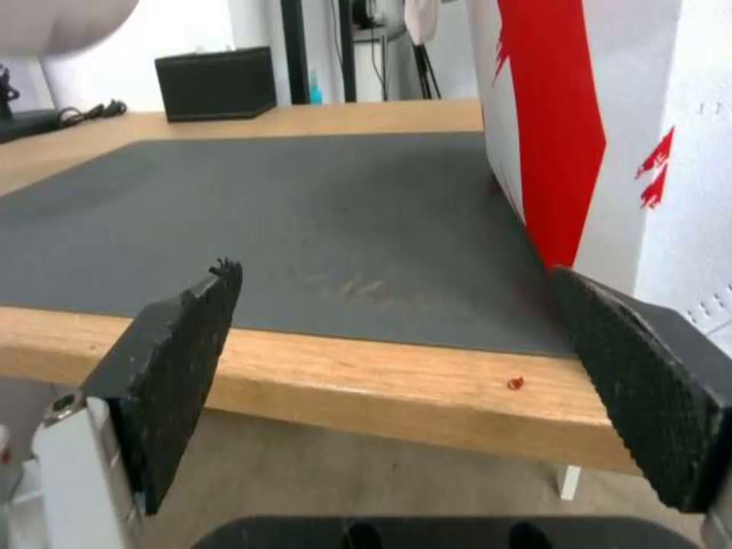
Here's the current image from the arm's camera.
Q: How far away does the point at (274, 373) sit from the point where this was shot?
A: 22.5 centimetres
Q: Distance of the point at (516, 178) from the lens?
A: 24.6 centimetres
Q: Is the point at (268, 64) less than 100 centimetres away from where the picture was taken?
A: yep
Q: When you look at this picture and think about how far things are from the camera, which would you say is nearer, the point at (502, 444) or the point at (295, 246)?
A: the point at (502, 444)
